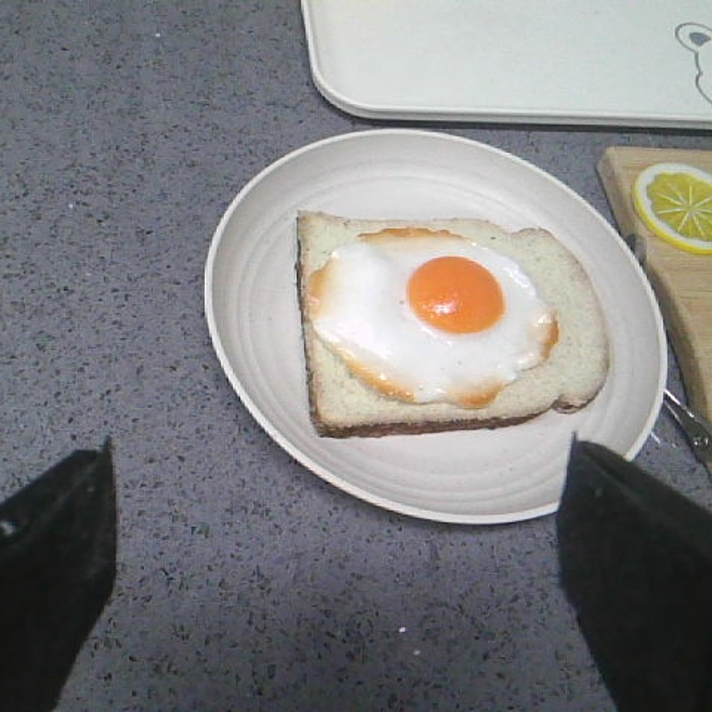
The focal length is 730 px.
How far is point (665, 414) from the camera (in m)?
0.325
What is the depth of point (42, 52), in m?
0.393
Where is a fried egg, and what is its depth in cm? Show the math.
Pixel: (436, 310)
Endpoints: (360, 237), (501, 389)
Span in the image = √((501 - 360)² + (389 - 237)²) = 207 px
True span ≈ 9.0 cm
Distance = focal length · true span / span in the image = 730 · 9.0 / 207 = 31.7 cm
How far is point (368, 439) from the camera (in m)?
0.292
